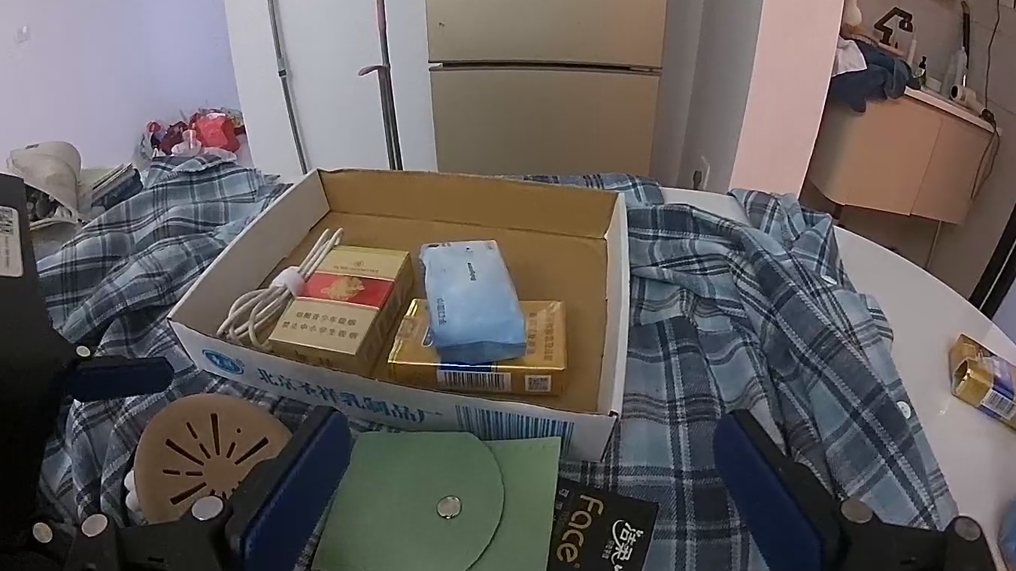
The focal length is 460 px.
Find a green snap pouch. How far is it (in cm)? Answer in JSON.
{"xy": [415, 501], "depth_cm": 15.9}
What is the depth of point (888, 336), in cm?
22.8
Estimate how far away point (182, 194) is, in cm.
35.6
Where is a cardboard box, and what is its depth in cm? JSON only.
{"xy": [407, 406], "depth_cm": 18.8}
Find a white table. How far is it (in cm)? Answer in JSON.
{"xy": [904, 269], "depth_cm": 32.8}
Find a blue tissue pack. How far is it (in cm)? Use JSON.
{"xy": [473, 302], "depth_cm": 20.3}
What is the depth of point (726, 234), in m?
0.28
